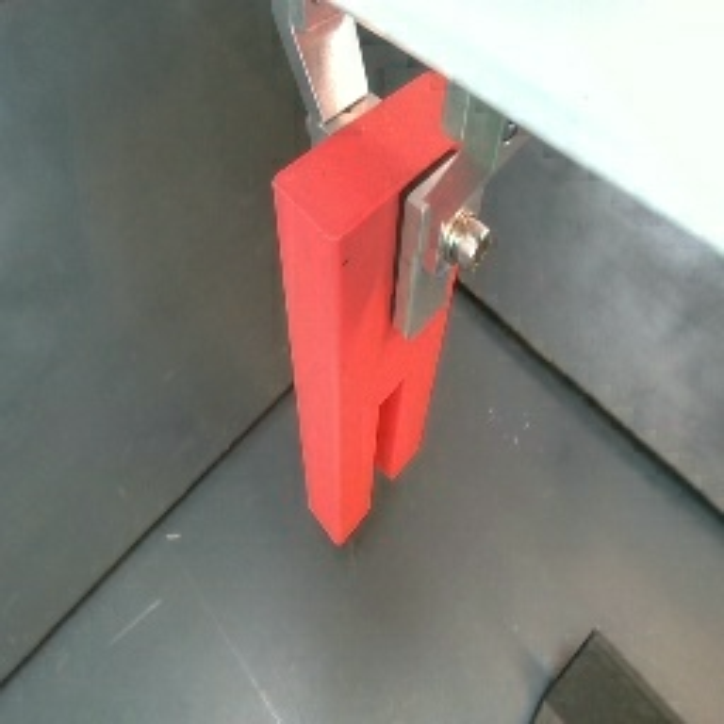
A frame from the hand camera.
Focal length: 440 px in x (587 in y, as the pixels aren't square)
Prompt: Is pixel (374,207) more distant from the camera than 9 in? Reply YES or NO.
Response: NO

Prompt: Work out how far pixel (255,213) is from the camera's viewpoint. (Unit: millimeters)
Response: 288 mm

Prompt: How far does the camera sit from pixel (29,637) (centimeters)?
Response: 23.1 cm

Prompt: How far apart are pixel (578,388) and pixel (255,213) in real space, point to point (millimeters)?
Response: 249 mm

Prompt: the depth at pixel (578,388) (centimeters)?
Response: 32.6 cm

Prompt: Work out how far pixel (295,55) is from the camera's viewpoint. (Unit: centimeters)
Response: 12.5 cm

